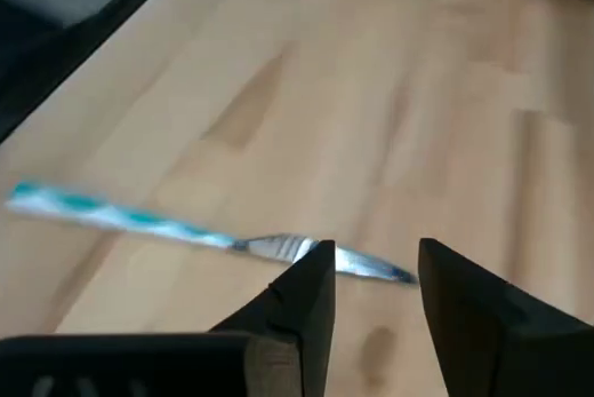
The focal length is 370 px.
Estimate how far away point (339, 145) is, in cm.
26.0
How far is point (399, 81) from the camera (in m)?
0.300
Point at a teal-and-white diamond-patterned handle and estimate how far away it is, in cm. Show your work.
Pixel: (48, 201)
Edges: (10, 194), (232, 236)
Size in the image = sqrt((232 - 10)^2 + (236 - 194)^2) = 226 px
Actual size ≈ 12.6 cm
Distance from the camera = focal length * actual size / size in the image = 370 * 12.6 / 226 = 20.6 cm
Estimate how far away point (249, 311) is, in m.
0.064
